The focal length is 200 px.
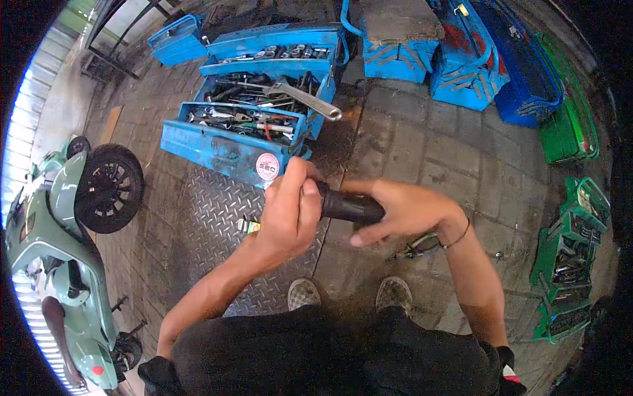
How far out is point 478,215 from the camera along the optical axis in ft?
1.55

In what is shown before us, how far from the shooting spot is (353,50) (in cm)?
62.2

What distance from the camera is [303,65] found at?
506mm

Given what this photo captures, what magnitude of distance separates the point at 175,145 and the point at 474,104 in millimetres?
987

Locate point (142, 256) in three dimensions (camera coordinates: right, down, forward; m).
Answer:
(-0.919, 0.322, 0.758)

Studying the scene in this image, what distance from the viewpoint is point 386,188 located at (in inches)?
9.50

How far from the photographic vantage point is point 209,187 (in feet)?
2.25

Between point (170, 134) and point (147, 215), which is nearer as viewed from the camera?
point (170, 134)

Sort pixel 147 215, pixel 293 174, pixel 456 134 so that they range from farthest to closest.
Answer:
pixel 147 215 > pixel 456 134 > pixel 293 174

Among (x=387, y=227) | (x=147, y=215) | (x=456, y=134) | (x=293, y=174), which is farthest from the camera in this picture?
(x=147, y=215)

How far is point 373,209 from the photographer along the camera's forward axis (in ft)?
0.78

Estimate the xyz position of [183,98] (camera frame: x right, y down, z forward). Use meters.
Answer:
(-0.740, -0.548, 0.871)

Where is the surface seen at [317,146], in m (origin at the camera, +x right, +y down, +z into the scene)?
(0.005, -0.150, 0.608)

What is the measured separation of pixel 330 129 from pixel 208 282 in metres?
0.53

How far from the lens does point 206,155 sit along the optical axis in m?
0.49

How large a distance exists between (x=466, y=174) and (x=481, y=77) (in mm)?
299

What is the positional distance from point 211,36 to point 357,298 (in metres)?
1.15

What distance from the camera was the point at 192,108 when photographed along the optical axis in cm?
61.0

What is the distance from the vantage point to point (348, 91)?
0.61m

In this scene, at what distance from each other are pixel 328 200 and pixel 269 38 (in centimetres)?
65.8

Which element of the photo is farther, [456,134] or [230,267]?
[456,134]

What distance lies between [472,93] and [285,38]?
624mm

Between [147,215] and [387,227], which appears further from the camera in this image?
[147,215]
